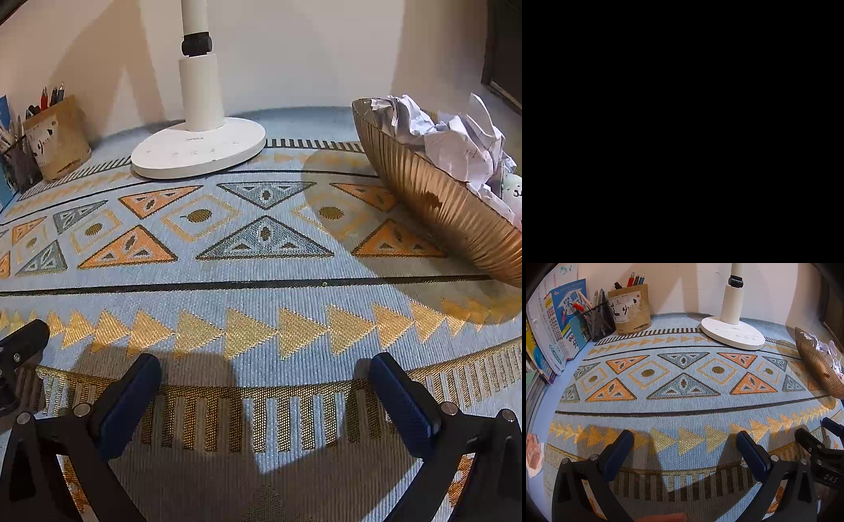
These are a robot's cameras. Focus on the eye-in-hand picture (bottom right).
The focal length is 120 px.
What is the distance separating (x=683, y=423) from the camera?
0.122m

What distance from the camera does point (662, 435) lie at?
0.372 ft

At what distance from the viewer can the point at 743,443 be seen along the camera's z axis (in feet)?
0.292

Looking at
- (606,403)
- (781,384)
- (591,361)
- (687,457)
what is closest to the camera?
(687,457)

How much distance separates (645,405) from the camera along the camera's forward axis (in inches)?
5.26

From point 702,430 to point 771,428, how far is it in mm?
86

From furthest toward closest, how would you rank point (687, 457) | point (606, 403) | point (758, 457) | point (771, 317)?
point (771, 317) → point (606, 403) → point (687, 457) → point (758, 457)

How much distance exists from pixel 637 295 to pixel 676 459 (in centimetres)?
29.4

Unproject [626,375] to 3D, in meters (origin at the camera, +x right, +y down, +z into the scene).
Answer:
(-0.083, -0.031, 0.163)

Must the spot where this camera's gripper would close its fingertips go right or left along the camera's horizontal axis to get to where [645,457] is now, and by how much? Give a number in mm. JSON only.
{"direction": "left", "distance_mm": 36}

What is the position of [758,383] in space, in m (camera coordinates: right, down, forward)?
(0.109, -0.019, 0.155)

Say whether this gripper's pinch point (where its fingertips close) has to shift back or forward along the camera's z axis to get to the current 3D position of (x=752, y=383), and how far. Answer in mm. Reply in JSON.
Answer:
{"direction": "forward", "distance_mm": 23}

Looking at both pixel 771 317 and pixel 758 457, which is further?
pixel 771 317

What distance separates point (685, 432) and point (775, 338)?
15.17 inches

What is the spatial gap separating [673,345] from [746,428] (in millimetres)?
176

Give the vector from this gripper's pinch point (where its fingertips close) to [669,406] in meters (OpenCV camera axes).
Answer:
(-0.015, -0.023, 0.002)

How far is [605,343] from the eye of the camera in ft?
0.761

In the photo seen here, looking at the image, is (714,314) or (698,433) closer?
(698,433)

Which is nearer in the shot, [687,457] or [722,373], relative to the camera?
[687,457]

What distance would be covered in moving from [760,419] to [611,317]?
1.304 feet

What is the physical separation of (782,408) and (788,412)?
1.2cm

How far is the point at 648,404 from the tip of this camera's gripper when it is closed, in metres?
0.047

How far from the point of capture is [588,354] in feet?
0.690

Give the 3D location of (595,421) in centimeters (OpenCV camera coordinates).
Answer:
(-10.8, 3.1, 11.9)

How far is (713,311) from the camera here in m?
0.288

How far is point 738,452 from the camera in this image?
102 millimetres

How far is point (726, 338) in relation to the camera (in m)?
0.199
